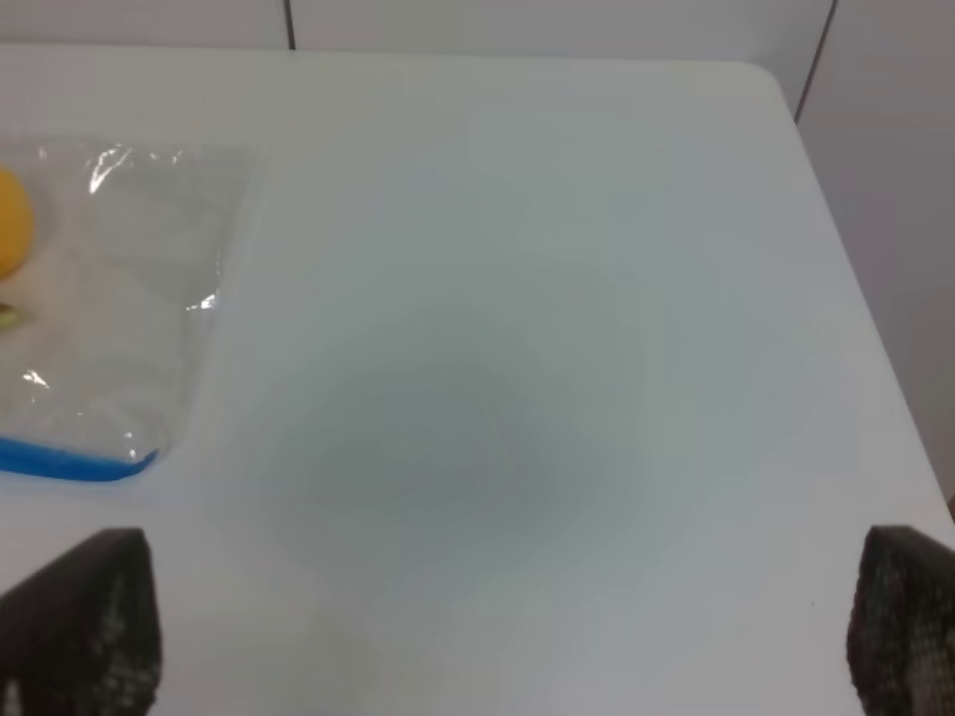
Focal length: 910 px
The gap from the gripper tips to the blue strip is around 0.367 m.
